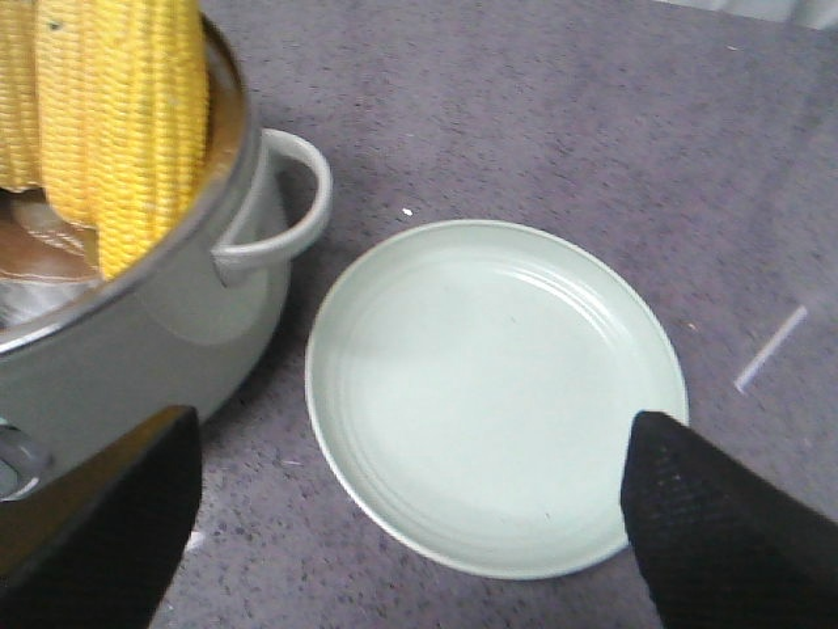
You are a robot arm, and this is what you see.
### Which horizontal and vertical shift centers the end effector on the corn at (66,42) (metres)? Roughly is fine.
left by 0.15 metres; up by 0.07 metres

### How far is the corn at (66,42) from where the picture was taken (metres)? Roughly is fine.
0.28 metres

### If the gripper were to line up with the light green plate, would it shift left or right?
right

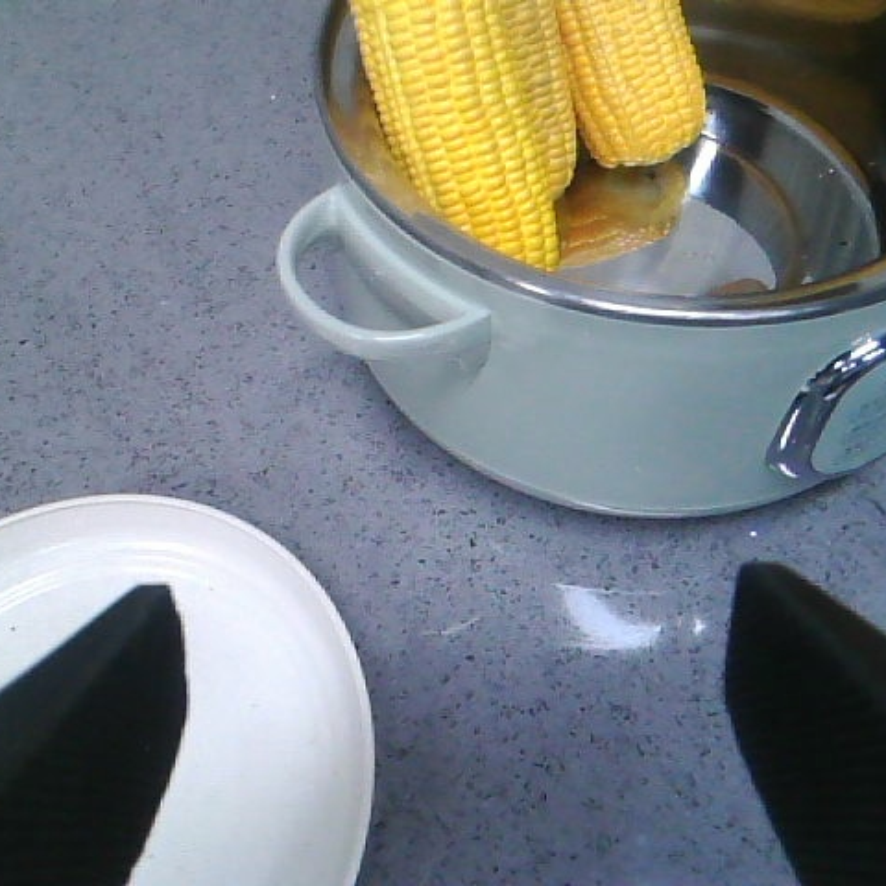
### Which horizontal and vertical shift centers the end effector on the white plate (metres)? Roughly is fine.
left by 0.06 metres; down by 0.15 metres

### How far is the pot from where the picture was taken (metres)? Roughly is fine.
0.26 metres

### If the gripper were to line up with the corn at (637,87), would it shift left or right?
right

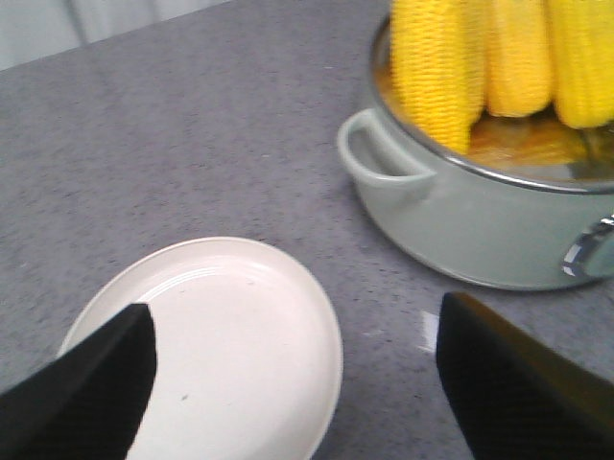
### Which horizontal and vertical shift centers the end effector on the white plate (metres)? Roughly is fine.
left by 0.03 metres; down by 0.16 metres

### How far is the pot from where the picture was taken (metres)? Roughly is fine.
0.28 metres

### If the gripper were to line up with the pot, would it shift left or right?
right

